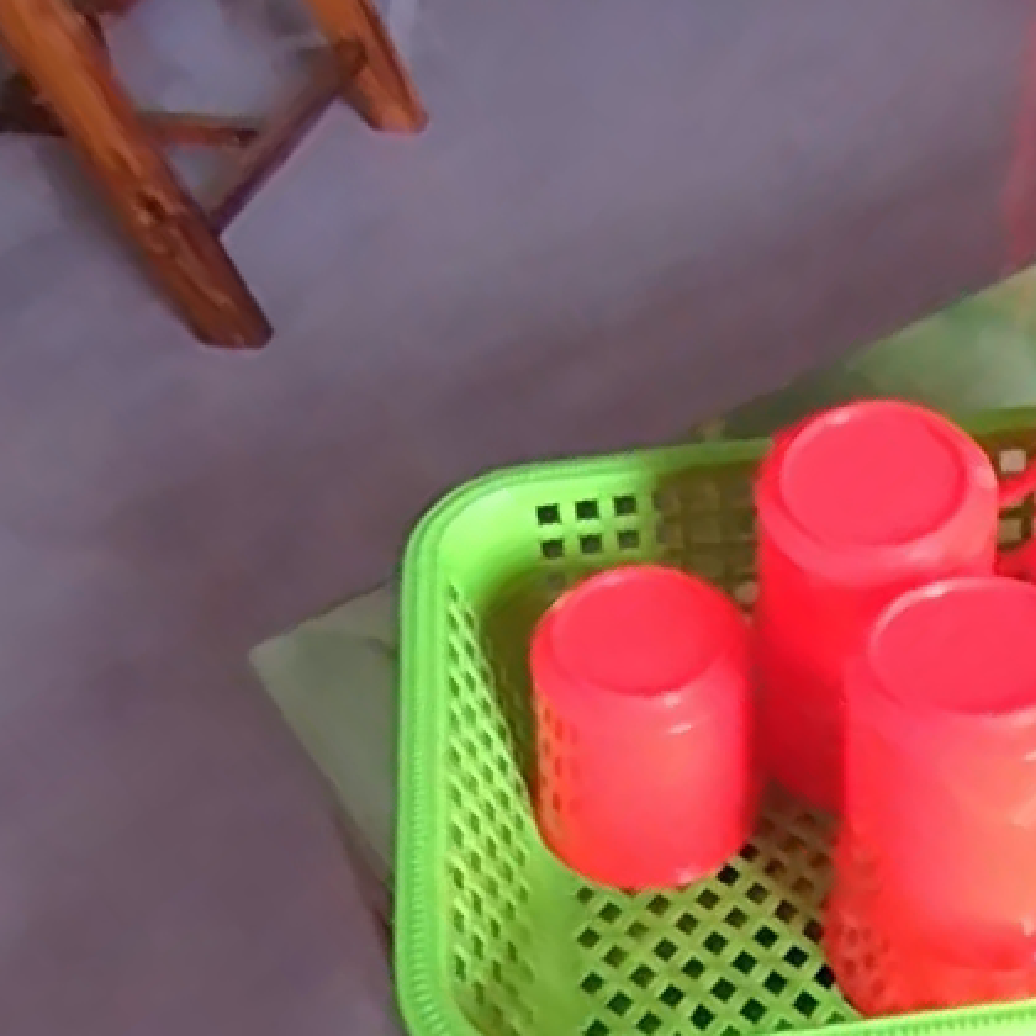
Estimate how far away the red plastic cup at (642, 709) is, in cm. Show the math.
Endpoints: (642, 564), (642, 891)
Actual size: about 9.9 cm
Size in pixels = 891 - 564 = 327 px
Focal length: about 1420 px
Depth = focal length * actual size / size in pixels = 1420 * 9.9 / 327 = 43.0 cm
